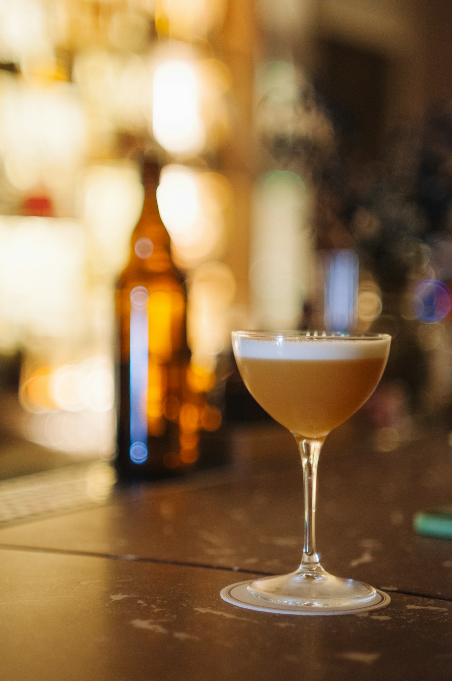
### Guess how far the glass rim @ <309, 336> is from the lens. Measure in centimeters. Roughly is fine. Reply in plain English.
The z-distance from the camera to the glass rim @ <309, 336> is 75 cm.

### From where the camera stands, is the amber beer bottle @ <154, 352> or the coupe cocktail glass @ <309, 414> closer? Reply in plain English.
Looking at the amber beer bottle @ <154, 352> and the coupe cocktail glass @ <309, 414>, what sits nearer the lens is the coupe cocktail glass.

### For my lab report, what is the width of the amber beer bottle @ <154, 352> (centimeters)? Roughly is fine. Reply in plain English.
The width of the amber beer bottle @ <154, 352> is 6 cm.

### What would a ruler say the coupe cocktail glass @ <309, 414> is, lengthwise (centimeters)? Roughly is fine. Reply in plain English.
In the real world, the longest dimension of the coupe cocktail glass @ <309, 414> is about 15 cm.

